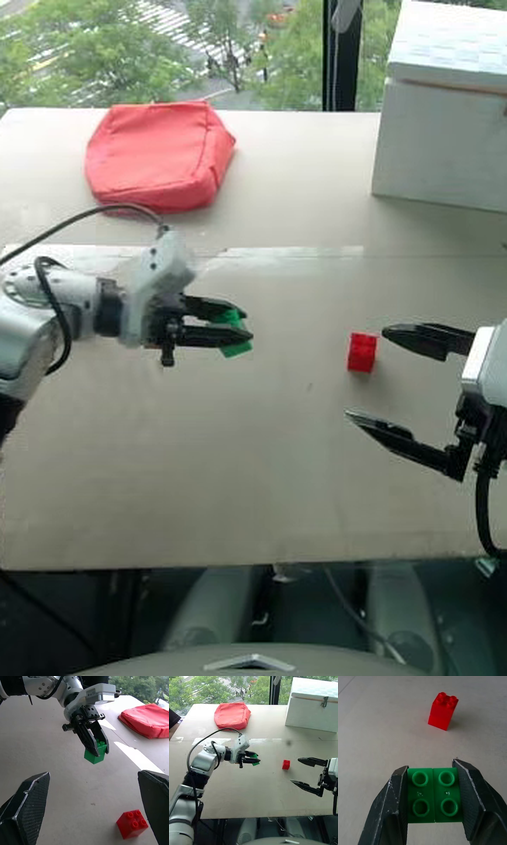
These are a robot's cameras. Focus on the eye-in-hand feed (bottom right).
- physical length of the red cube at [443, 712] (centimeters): 4.6
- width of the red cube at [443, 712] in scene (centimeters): 3.1
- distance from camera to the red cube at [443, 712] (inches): 7.5
